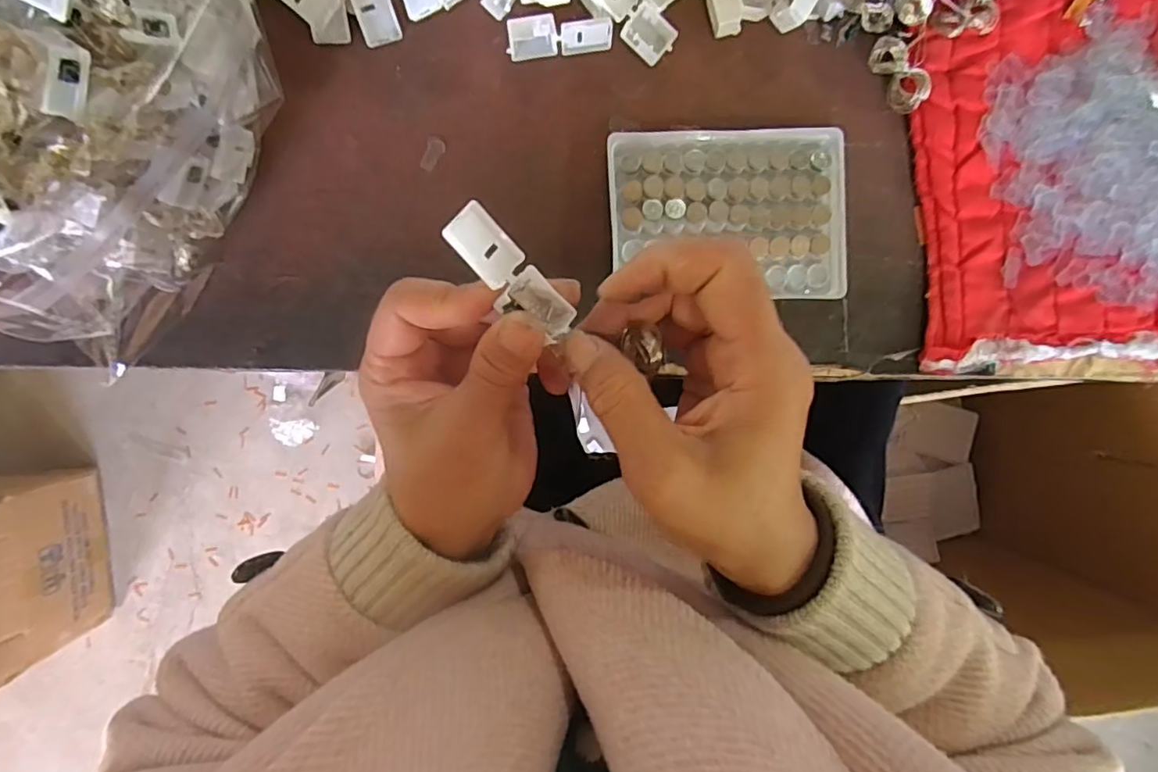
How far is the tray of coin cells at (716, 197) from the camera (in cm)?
32.3
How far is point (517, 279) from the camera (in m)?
0.205
